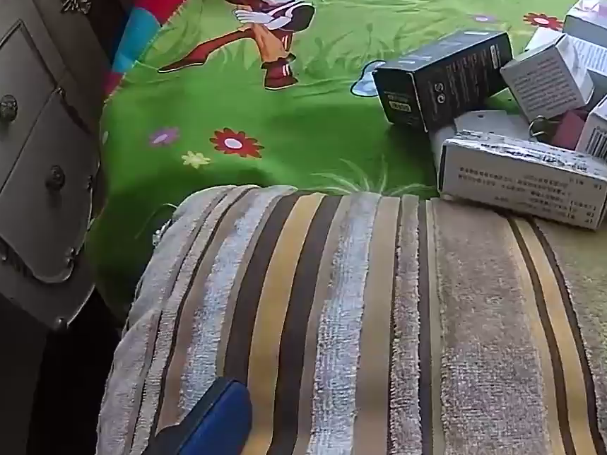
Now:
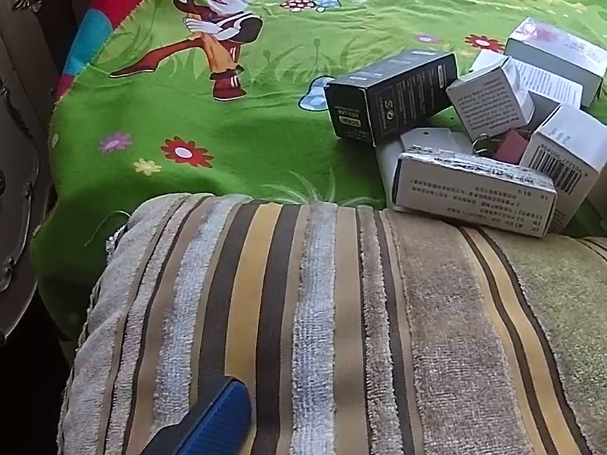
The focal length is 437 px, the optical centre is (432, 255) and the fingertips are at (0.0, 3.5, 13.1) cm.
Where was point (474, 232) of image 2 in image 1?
[524, 224]
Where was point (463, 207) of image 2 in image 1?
[512, 197]
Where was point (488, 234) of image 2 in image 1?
[538, 226]
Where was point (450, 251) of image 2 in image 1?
[493, 247]
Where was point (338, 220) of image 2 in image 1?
[377, 212]
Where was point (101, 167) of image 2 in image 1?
[150, 161]
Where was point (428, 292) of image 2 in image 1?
[464, 292]
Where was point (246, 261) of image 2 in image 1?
[279, 256]
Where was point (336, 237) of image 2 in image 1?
[372, 231]
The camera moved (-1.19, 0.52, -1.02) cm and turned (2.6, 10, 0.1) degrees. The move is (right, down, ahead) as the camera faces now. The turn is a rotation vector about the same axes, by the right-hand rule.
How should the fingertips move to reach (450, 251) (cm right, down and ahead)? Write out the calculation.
Match in image 1: (493, 247)
Lens distortion: small
Corrected for the turn = (493, 247) rotated by (-2.6, -10, -0.1) degrees = (416, 267)
Parallax in x = 416 − 450 = -34 px
Pixels from centre = 416 − 432 = -16 px
Depth = (focal length × move right − pixels from centre × move ahead) ÷ parallax = (437 × (-1.19) − (-16) × (-1.02)) ÷ (-34) = (-520.03 − 16.32) ÷ (-34) = -536.35 ÷ (-34) = 15.8 cm
Right of the camera = (x − centre x) × depth ÷ focal length = (450 − 432) × 15.8 ÷ 437 = 0.7 cm
Down from the camera = (y − centre y) × depth ÷ focal length = (251 − 255) × 15.8 ÷ 437 = -0.1 cm
From the fingertips = (right, down, depth) − fingertips = (0.7, -0.1, 15.8) − (0.0, 3.5, 13.1) = (0.7, -3.6, 2.7) cm
Would closing now pinch that exact spot? no
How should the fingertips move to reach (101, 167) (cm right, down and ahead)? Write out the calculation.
Match in image 1: (150, 161)
Lens distortion: too large to triangulate
Depth by eye ≈ 20.1 cm
Right of the camera ≈ -19.8 cm
Down from the camera ≈ -5.3 cm
From the fingertips = (right, down, depth) − fingertips = (-19.8, -5.3, 20.1) − (0.0, 3.5, 13.1) = (-19.8, -8.8, 7.0) cm
Would closing now pinch that exact spot? no
